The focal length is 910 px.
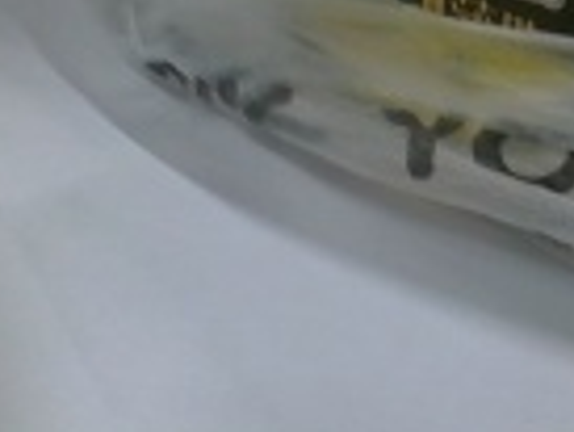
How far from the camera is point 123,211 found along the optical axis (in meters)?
0.241

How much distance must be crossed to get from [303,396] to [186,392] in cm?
2.5

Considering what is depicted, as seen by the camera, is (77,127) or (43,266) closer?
(43,266)

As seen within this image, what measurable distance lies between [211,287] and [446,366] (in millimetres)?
58

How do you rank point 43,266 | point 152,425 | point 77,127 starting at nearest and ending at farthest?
1. point 152,425
2. point 43,266
3. point 77,127

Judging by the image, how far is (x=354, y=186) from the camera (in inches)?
9.63

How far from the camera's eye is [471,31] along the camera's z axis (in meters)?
0.211

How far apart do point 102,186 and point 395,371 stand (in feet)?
0.326

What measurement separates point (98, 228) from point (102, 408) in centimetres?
5.8

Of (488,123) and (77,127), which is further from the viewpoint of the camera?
(77,127)

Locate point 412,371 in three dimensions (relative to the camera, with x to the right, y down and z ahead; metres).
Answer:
(0.027, 0.033, 0.198)

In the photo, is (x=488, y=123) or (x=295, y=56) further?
(x=295, y=56)

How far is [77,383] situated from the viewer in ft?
0.655

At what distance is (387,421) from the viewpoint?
0.618ft

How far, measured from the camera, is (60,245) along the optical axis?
0.232m

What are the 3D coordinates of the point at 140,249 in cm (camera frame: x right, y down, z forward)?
(-3.7, 0.8, 23.0)

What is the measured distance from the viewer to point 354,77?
0.225 m

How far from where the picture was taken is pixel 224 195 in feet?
0.801

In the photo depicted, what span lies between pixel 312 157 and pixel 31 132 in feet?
0.280

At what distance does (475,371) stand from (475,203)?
3.7 centimetres

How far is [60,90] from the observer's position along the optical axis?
0.286m

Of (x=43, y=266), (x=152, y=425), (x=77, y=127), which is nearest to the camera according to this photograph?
(x=152, y=425)

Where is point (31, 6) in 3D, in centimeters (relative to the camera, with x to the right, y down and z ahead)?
(-9.3, -7.6, 32.7)
